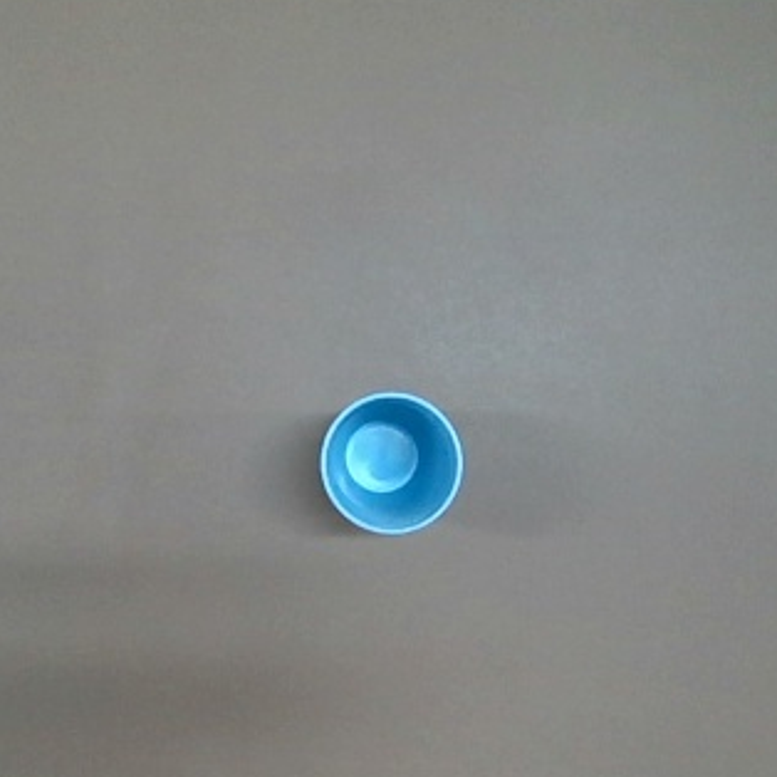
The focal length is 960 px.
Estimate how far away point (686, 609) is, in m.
0.641
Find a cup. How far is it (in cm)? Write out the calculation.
Location: (387, 459)
Opposite edges: (392, 394), (392, 533)
Size in the image = 533 - 394 = 139 px
Real size ~ 8.4 cm
Depth = focal length * real size / size in the image = 960 * 8.4 / 139 = 58.0 cm
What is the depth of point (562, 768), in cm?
65.3
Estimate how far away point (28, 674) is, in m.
0.654
